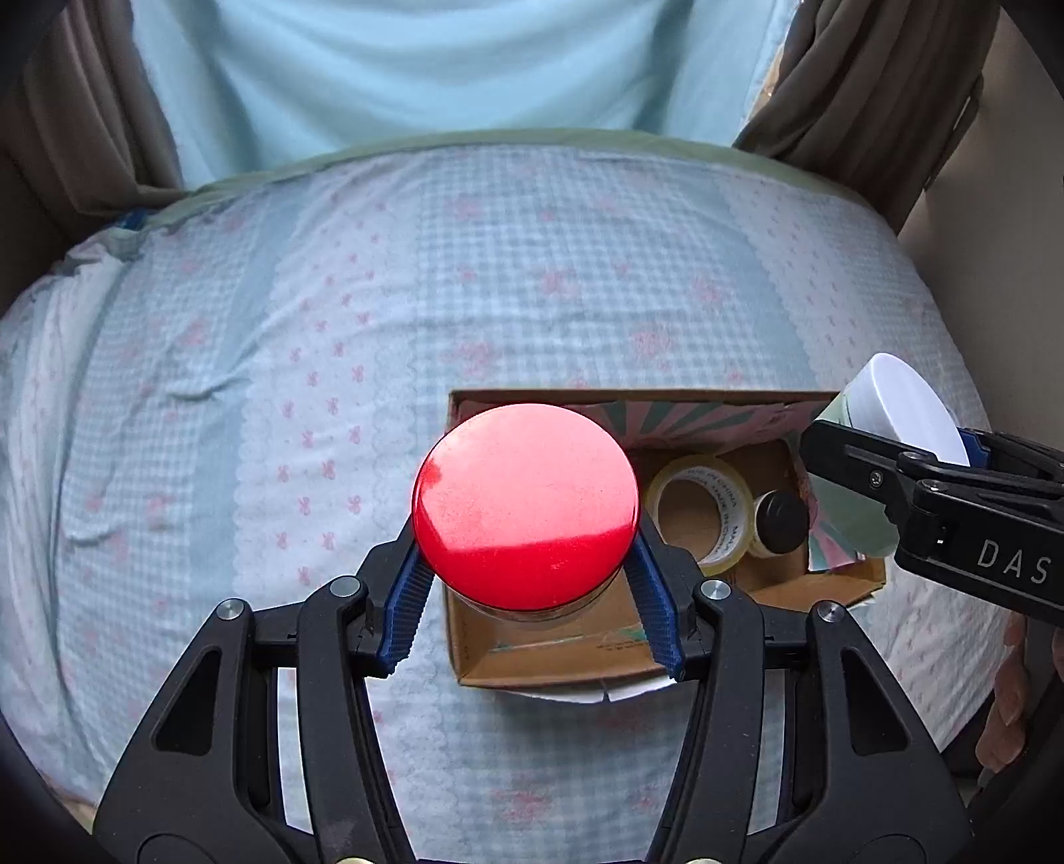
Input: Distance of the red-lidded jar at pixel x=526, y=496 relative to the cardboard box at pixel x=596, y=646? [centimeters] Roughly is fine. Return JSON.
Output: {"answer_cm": 20}
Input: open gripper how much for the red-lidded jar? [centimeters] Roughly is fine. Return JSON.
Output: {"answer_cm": 5}
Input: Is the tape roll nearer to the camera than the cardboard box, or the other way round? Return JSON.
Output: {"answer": "cardboard box"}
